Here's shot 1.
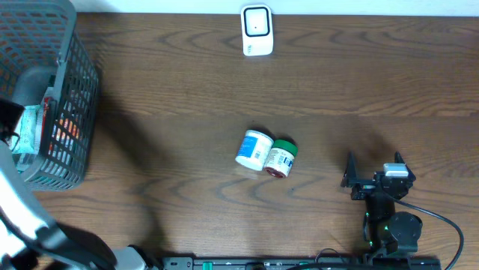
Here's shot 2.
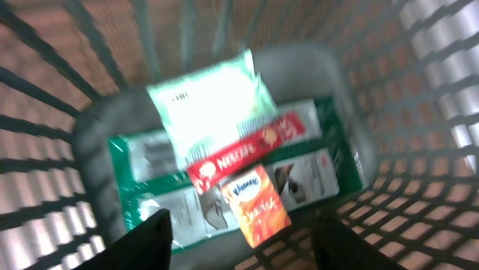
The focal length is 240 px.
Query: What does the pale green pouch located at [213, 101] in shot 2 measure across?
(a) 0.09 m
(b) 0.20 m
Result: a
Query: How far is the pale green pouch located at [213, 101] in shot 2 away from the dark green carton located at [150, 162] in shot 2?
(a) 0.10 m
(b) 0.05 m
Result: a
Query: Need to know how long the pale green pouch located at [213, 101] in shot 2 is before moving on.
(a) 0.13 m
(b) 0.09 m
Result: a
